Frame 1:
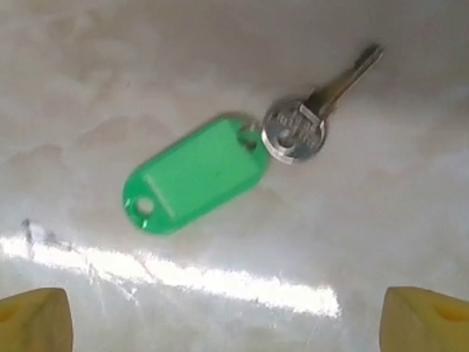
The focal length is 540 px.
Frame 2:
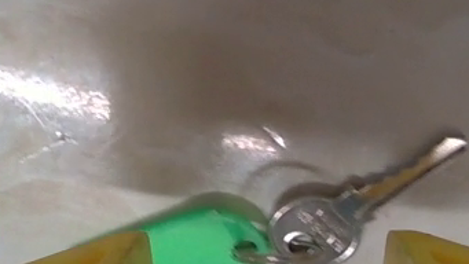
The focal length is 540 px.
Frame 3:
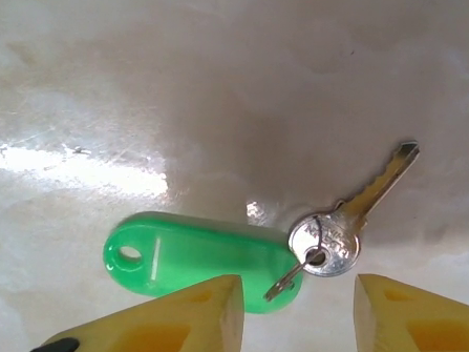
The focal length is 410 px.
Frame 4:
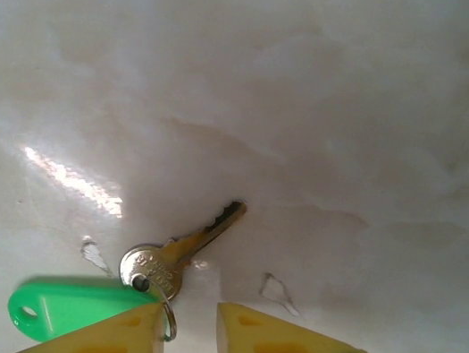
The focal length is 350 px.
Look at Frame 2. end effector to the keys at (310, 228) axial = 12 millimeters
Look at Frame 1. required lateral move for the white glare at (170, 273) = left
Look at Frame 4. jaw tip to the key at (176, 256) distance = 17 millimeters
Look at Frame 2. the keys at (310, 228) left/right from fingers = 8 millimeters right
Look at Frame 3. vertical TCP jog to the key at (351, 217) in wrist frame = 11 millimeters up
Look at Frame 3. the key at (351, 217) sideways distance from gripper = 13 millimeters right
